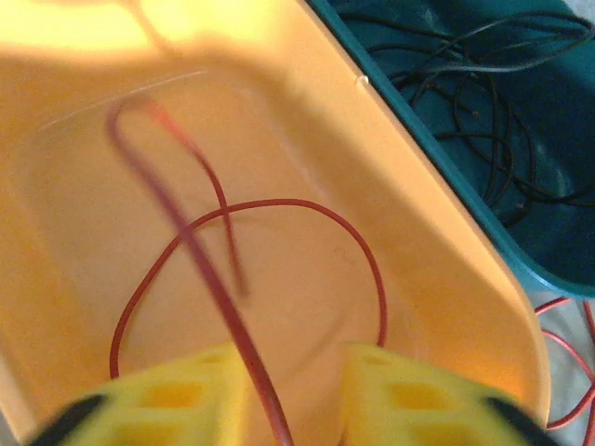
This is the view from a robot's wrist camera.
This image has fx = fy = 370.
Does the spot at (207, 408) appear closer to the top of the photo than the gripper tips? No.
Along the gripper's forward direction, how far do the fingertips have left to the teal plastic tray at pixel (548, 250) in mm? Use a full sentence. Along the gripper's pointing direction, the teal plastic tray lies ahead of the fingertips by 129 mm.
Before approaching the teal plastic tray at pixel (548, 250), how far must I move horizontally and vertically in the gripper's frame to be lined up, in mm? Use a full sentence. To line the gripper up with the teal plastic tray at pixel (548, 250) in its own frame, it should move 160 mm right and 41 mm down.
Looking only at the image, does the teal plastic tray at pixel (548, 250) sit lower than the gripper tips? No.
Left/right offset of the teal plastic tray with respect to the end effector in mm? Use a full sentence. The side offset from the fingertips to the teal plastic tray works out to 160 mm right.
